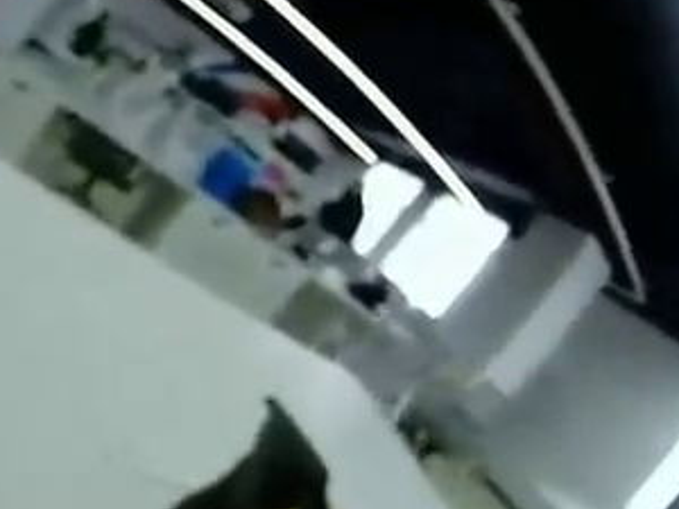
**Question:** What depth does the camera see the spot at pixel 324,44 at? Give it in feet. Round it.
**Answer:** 16

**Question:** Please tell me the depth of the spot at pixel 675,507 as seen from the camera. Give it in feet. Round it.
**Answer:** 2

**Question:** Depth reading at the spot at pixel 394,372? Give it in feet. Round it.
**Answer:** 8

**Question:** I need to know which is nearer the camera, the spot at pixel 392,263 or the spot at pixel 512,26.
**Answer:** spot at pixel 512,26

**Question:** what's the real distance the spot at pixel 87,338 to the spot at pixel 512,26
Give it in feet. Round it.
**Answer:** 9

